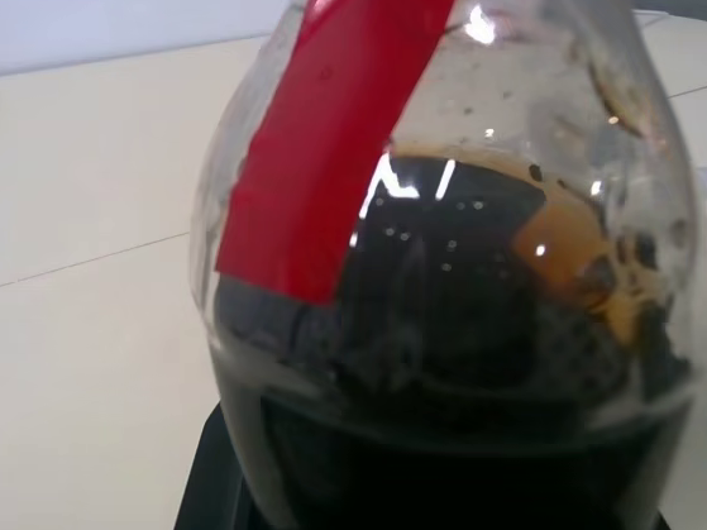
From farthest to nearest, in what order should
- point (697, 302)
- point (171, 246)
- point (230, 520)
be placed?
1. point (171, 246)
2. point (697, 302)
3. point (230, 520)

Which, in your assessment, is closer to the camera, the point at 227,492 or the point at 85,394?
the point at 227,492

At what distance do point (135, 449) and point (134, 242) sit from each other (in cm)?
12.6

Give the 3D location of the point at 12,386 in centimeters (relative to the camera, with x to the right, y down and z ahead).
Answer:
(-12.7, 4.5, 18.1)

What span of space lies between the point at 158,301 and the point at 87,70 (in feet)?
1.375

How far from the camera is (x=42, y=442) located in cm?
16.2

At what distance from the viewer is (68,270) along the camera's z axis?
237mm

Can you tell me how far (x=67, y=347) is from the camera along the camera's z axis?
19.6cm

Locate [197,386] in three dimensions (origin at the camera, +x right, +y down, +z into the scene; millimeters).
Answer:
(-56, 44, 180)

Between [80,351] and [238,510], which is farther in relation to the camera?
[80,351]

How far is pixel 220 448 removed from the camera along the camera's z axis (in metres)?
0.068

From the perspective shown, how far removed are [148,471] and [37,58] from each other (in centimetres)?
56.8

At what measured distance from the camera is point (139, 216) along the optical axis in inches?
10.82

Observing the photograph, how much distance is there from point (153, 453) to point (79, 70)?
1.641 ft

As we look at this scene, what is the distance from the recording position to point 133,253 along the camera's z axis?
0.810 ft

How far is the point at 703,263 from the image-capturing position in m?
0.156

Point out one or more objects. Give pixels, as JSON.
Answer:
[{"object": "dark brown drink", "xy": [443, 476]}, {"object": "bottle", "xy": [443, 338]}]

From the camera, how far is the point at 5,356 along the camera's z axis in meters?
0.193
